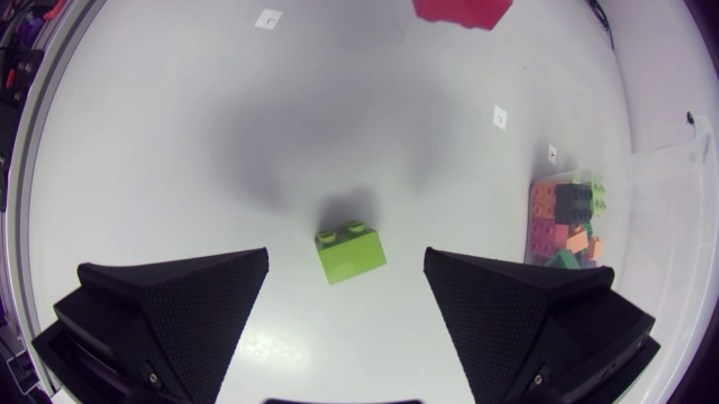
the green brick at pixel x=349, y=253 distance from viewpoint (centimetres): 12.3
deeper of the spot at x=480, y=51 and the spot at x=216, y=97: spot at x=480, y=51
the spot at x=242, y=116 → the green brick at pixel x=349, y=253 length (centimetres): 10.4
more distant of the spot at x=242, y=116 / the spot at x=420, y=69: spot at x=420, y=69
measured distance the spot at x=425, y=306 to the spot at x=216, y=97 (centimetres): 20.3
